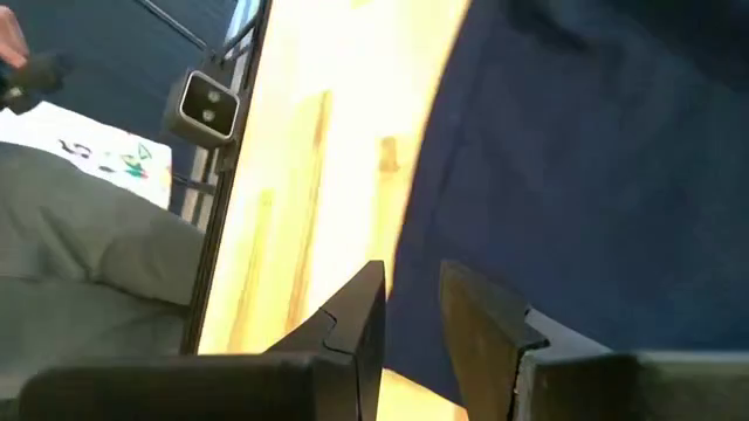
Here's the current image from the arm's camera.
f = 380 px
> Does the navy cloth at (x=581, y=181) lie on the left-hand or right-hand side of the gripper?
Right
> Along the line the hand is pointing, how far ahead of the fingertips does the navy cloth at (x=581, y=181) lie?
5.7 cm
